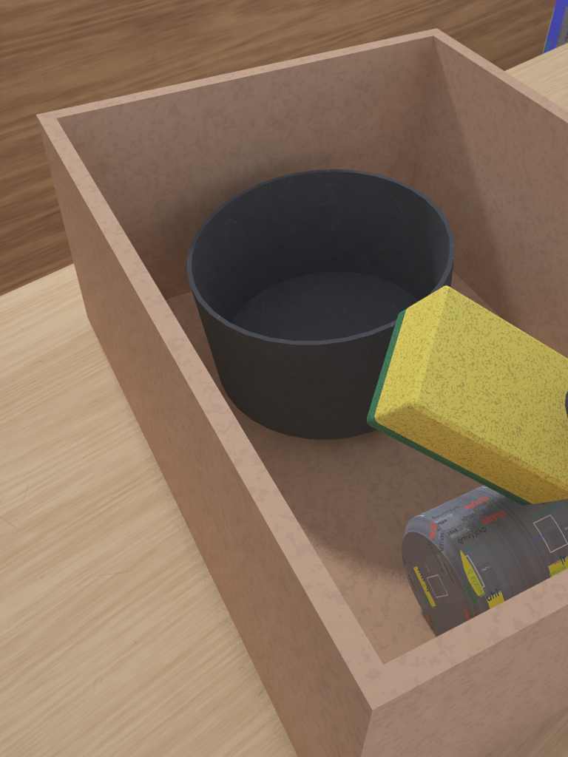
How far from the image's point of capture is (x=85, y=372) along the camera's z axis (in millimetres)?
544

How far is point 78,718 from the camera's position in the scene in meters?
0.38

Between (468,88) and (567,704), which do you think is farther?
(468,88)

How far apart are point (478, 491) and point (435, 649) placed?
0.570 ft

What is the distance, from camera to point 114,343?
1.592 ft

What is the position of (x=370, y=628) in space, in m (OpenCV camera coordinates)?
(0.048, 0.138, 0.409)

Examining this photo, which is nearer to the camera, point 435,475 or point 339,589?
point 339,589

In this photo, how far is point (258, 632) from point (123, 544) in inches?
5.12

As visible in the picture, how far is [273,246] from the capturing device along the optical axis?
56.4 centimetres

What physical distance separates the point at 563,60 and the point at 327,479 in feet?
2.30

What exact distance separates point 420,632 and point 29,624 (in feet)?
0.71

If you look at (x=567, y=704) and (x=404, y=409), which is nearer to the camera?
(x=404, y=409)

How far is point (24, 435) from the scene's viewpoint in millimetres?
504

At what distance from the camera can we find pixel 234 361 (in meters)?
0.46

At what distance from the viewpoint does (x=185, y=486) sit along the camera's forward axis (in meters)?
0.41

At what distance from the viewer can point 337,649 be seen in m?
0.23

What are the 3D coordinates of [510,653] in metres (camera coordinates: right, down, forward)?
(0.076, 0.093, 0.250)
